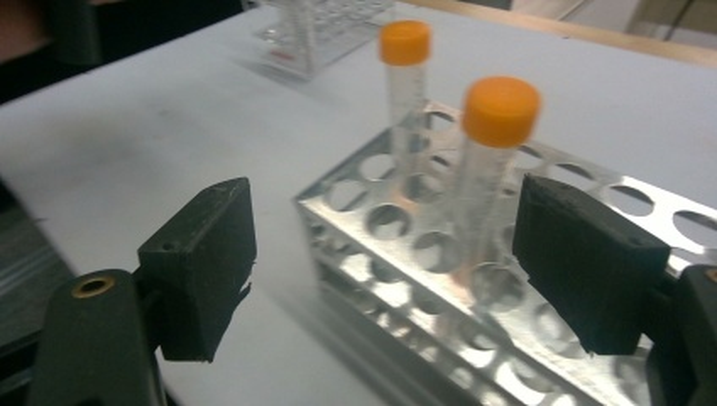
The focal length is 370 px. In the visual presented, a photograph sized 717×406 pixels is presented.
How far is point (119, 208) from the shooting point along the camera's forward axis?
265 millimetres

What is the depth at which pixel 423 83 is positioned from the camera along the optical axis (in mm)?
157

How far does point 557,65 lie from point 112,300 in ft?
1.40

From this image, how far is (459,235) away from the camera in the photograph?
14.1 centimetres

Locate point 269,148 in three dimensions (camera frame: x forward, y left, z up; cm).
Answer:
(30.5, 7.3, 4.5)

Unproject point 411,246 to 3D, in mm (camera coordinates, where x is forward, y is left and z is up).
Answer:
(139, -20, -16)

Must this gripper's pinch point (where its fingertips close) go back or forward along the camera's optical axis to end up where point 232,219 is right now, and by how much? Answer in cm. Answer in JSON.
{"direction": "back", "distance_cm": 2.6}

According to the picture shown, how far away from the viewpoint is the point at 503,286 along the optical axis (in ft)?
0.41

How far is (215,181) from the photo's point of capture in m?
0.28

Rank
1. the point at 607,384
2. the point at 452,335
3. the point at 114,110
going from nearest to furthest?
the point at 607,384 → the point at 452,335 → the point at 114,110

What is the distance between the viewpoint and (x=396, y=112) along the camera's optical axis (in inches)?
6.50

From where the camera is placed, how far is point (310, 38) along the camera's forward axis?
0.35 metres

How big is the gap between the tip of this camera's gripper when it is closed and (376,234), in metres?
0.03

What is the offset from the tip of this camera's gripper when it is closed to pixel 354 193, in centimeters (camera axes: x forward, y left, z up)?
(5.5, 1.1, 1.1)

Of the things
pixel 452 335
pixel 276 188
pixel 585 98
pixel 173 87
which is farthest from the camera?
pixel 173 87

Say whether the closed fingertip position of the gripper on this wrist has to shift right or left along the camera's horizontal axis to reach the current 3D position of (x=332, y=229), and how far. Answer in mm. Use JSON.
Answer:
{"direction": "left", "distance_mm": 19}

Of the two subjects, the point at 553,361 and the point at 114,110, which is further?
the point at 114,110

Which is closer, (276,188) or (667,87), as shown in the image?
(276,188)

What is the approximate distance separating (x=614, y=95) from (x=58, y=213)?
0.47 meters

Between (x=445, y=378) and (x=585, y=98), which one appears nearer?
(x=445, y=378)

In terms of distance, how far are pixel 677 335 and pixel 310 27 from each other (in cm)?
35.7

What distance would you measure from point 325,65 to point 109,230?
25.5cm

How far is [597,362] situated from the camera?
106 millimetres

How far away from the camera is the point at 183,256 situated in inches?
2.62

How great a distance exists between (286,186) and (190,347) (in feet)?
0.68

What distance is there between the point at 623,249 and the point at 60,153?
1.303 feet

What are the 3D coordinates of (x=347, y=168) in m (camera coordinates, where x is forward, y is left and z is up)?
(0.171, 0.005, 0.016)
